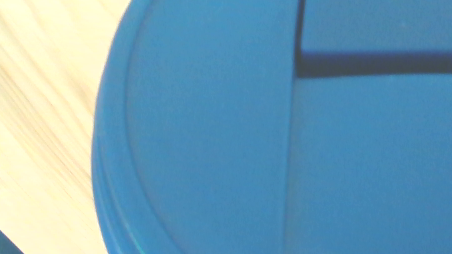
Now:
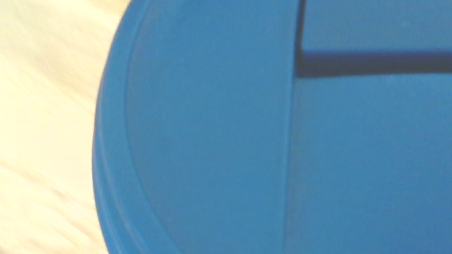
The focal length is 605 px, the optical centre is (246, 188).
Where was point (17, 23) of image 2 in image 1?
out of view
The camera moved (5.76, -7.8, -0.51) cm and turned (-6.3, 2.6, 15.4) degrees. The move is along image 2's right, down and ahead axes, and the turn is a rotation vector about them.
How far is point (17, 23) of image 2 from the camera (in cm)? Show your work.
In image 1: out of view, so can't triangulate
Estimated depth ≈ 36.9 cm
